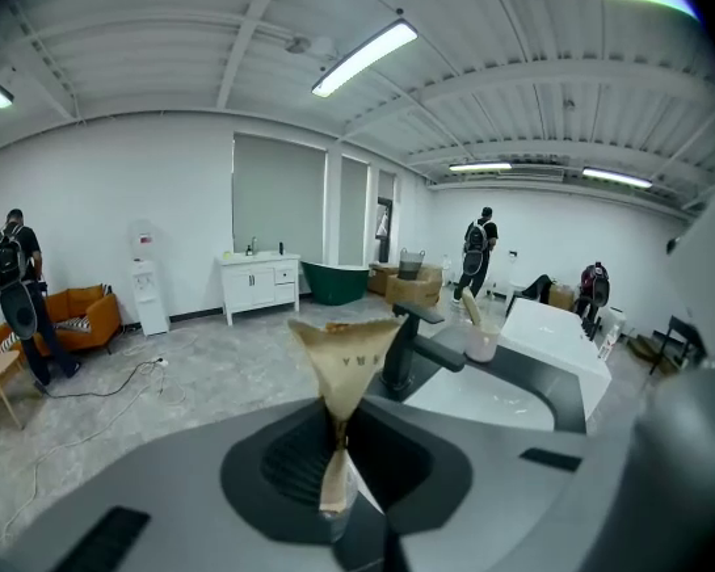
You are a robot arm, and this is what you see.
Give the pixel coordinates of the cup.
x=484, y=341
Figure out whether the surface at x=190, y=188 or the surface at x=360, y=282 is nearer the camera.
The surface at x=190, y=188
